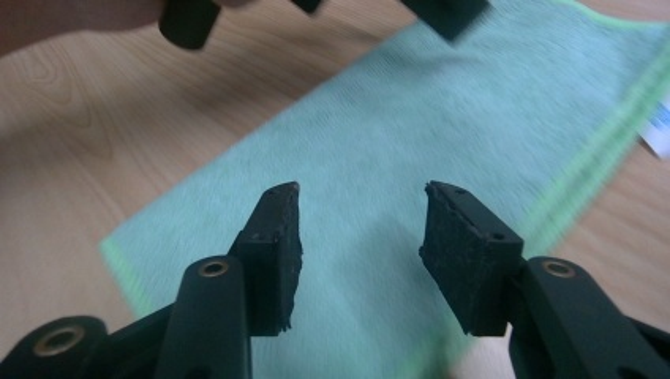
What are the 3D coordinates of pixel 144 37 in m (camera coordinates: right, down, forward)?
(-0.147, -0.118, 0.265)

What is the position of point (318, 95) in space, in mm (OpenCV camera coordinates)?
(-9, -52, 191)

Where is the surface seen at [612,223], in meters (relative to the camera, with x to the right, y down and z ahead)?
(0.102, 0.013, 0.125)

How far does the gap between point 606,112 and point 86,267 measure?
242mm

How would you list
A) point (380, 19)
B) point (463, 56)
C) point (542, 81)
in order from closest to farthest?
point (542, 81) < point (463, 56) < point (380, 19)

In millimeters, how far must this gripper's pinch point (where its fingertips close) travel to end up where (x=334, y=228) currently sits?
33

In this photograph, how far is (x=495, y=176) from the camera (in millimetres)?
144

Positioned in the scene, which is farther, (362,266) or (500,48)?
(500,48)

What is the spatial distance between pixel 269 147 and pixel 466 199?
0.373ft

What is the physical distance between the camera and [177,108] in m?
0.206

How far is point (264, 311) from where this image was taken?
7.3cm

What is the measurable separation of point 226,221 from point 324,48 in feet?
0.422

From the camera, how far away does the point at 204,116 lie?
0.648ft

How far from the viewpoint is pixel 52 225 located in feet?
0.555

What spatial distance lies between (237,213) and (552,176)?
0.134 meters

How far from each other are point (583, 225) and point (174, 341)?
0.139 metres

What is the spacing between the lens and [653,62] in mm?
165

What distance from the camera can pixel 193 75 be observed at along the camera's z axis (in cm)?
22.4

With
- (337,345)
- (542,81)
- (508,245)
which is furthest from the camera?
(542,81)

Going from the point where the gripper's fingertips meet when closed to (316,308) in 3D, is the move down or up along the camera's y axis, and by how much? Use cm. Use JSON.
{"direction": "down", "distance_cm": 3.7}

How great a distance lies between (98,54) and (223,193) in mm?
193

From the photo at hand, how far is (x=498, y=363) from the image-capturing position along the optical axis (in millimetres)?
106

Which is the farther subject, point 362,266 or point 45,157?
point 45,157

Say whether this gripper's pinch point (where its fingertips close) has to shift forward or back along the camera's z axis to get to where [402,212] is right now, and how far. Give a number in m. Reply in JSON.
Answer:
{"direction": "forward", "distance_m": 0.029}

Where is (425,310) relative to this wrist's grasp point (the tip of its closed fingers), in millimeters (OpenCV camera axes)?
(23, 35, 6)

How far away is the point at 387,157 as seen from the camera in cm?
15.9
